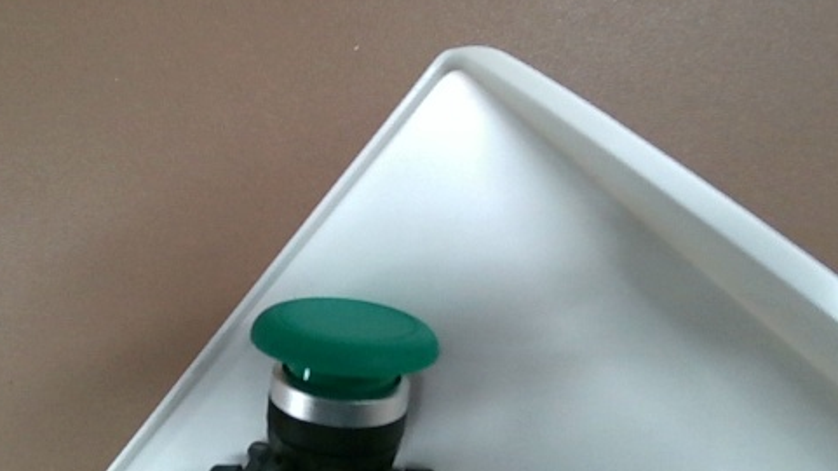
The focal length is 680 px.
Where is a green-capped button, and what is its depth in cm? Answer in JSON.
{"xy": [344, 348], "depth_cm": 13.7}
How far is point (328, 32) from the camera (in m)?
0.22
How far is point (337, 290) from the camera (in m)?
0.16
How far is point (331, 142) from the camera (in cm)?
22.9
